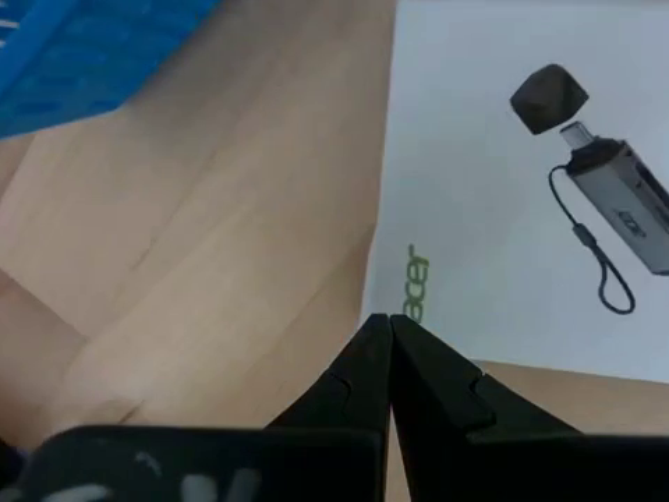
[INFO] the white card-reader box seen at (566, 183) camera depth: 9.9cm
[INFO] front-most of the spot at pixel (492, 250), the spot at pixel (62, 59): the spot at pixel (62, 59)
[INFO] range the white card-reader box seen at (566, 183) to the spot at pixel (141, 375): 12.1cm
[INFO] the spot at pixel (339, 283) depth (from camera): 11.7cm
